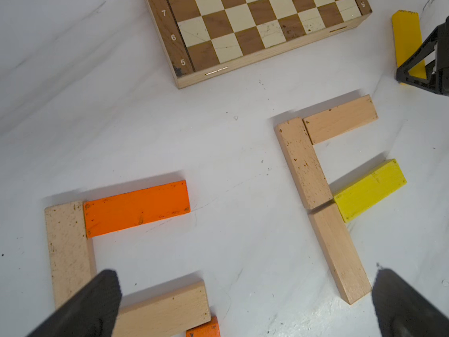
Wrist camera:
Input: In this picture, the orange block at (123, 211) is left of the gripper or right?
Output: left
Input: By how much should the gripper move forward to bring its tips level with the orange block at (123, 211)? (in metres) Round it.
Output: roughly 0.12 m
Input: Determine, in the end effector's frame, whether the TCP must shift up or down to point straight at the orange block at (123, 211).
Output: down
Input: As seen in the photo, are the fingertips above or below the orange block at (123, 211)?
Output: below
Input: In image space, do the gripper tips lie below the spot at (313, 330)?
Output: no
